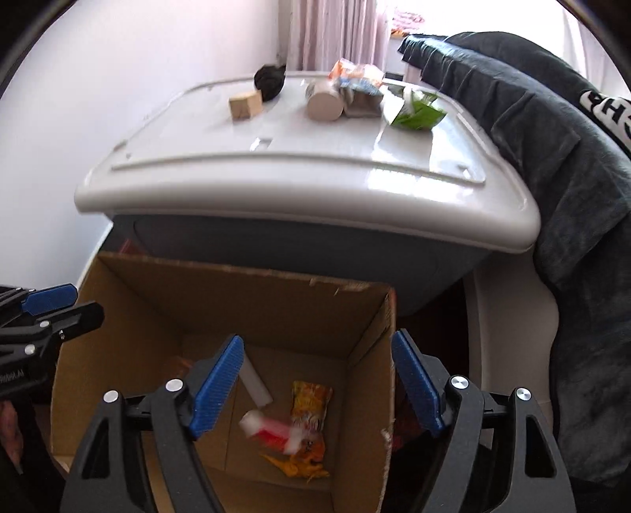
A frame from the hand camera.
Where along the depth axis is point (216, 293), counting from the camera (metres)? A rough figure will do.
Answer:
0.25 m
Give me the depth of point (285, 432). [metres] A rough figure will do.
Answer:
0.36 m
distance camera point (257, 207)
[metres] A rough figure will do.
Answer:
0.19 m
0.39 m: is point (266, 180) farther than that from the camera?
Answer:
No
